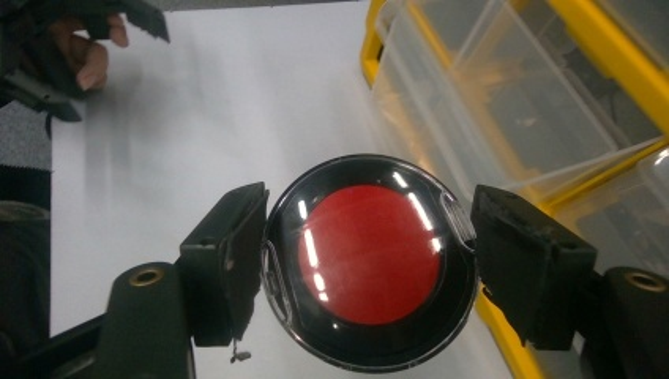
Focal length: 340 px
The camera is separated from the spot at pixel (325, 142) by 37.1 cm.
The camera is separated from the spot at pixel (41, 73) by 28.0 cm.
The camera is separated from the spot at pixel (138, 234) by 29.6 cm.
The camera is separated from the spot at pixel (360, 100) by 40.6 cm.
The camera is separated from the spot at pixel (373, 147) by 37.9 cm.
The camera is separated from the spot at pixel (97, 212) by 29.9 cm.
